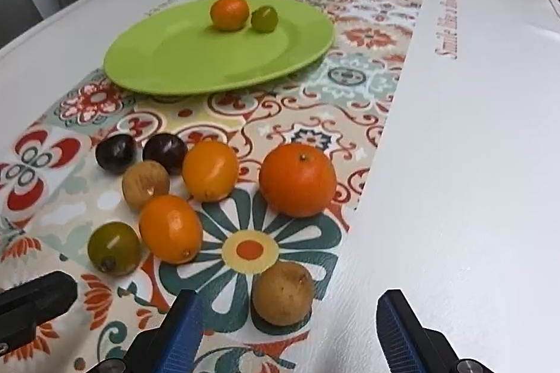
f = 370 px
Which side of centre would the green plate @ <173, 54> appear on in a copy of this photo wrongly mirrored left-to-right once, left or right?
right

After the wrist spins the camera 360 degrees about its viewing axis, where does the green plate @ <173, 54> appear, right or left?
left

